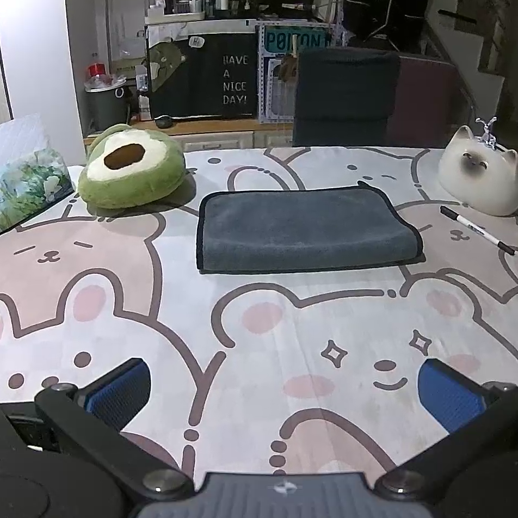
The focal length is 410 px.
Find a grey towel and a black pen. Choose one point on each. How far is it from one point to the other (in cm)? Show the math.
Grey towel: at (340, 227), depth: about 56.5 cm
Black pen: at (449, 213), depth: about 63.3 cm
Gap in the image plane: about 19.9 cm
Depth gap = 63.3 - 56.5 = 6.8 cm
Total distance = sqrt(gap in the image plane^2 + depth gap^2) = sqrt(19.9^2 + 6.8^2) = 21.0 cm
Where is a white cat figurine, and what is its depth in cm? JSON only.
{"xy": [482, 176], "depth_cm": 62.2}
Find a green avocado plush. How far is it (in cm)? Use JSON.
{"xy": [135, 166], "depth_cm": 55.7}
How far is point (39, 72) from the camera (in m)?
1.72
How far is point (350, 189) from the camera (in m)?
0.66
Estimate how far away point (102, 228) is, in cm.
56.8
